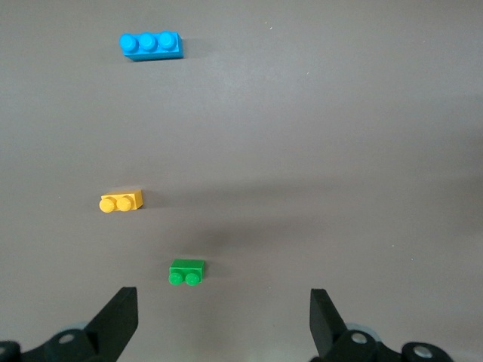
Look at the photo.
If the image were displayed upside down on a monitor, which of the block located at (164, 44) or the green two-stud brick located at (183, 271) would a viewer see further down the screen?
Answer: the block
Is the block located at (164, 44) lost if only the left half of the frame is kept?
Answer: no
Left or right: which direction should I push the block located at (164, 44) to close its gap with the photo's centre line?
Answer: right
